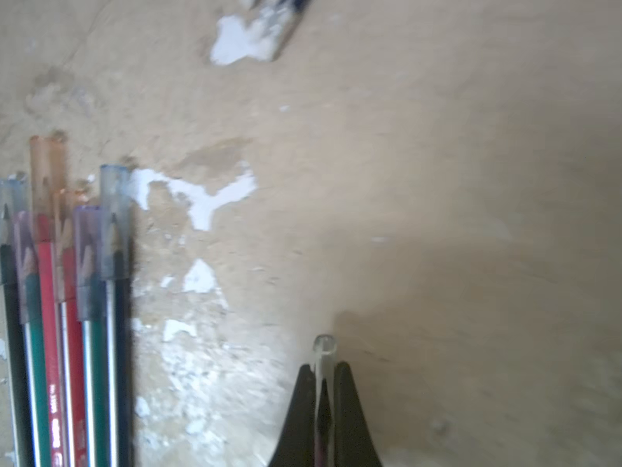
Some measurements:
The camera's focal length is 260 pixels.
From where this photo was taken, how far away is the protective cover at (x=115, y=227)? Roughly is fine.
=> 5 inches
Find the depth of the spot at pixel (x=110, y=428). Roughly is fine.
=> 5 inches
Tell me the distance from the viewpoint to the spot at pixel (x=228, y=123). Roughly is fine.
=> 5 inches
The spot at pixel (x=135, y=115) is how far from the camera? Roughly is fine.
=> 5 inches
